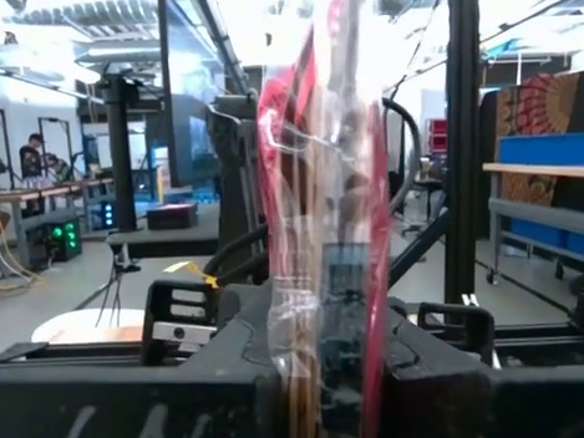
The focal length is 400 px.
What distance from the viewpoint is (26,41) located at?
14.676 feet

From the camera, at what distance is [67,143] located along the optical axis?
493.9cm

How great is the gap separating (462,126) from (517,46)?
474.9 cm

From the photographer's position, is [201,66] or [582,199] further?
[582,199]

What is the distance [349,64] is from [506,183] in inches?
156.10

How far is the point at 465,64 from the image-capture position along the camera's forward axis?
22.97 inches

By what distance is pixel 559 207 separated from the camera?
309.0cm

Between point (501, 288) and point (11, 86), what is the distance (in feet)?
18.624

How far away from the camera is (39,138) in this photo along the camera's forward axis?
4590mm

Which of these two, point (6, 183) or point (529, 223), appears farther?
point (6, 183)

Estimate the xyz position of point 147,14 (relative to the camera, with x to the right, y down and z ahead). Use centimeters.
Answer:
(-148.5, -210.1, 405.9)

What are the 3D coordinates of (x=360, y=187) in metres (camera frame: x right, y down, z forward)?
(0.012, -0.005, 0.070)

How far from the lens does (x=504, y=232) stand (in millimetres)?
3647

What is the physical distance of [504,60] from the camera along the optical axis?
454.0 cm

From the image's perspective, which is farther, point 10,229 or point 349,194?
point 10,229

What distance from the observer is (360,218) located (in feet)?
0.230

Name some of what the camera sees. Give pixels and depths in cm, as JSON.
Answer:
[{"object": "bag", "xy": [320, 194], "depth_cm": 7.0}]

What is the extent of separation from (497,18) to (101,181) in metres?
4.963
